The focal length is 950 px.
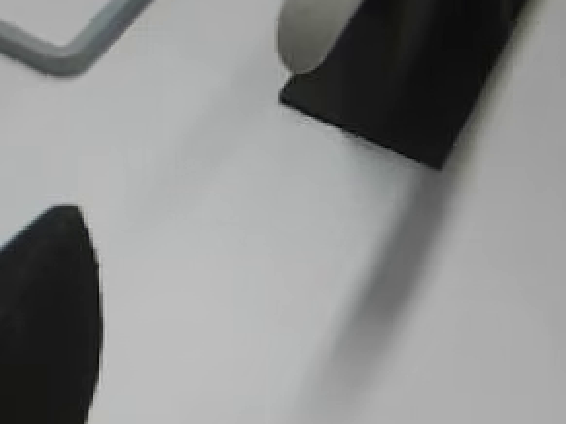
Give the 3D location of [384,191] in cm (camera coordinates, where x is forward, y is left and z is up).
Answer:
(39.5, -4.2, 0.8)

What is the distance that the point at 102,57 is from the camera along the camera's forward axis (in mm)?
427

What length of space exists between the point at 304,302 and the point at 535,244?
0.097 m

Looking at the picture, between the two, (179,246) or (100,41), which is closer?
(179,246)

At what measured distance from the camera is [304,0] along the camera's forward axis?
257 millimetres

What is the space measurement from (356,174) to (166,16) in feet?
0.395

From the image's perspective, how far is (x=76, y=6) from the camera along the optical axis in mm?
434

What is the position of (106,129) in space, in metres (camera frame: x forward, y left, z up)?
(0.407, 0.074, 0.035)

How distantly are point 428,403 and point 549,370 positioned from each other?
0.156 ft

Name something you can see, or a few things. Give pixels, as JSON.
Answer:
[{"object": "stand", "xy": [444, 18]}]

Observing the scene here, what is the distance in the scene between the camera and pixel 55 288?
106 mm

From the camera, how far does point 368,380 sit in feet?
1.164

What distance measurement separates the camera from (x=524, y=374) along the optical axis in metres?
0.357

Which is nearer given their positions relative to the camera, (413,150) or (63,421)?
(63,421)

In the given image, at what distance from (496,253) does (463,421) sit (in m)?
0.069

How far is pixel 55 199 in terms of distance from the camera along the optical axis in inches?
15.33

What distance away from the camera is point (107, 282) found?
0.372 metres

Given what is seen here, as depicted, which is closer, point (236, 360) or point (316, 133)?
point (236, 360)
